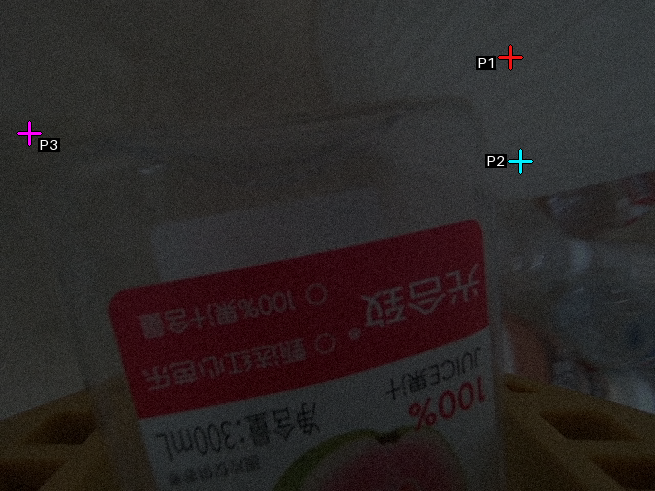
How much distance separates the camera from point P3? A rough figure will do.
19 centimetres

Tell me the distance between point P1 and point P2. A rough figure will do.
7 centimetres

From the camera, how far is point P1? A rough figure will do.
15 centimetres

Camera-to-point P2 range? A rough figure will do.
21 centimetres

